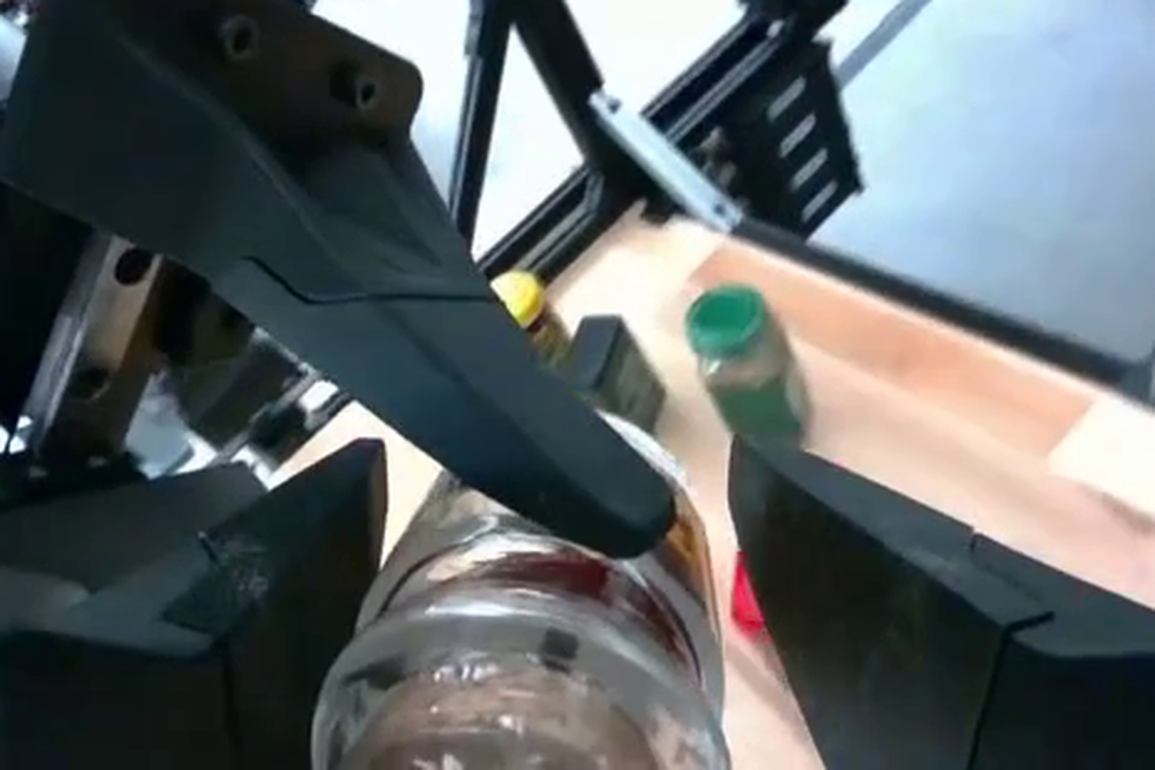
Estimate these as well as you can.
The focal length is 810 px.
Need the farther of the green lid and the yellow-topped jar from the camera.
yellow-topped jar

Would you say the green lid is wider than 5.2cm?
no

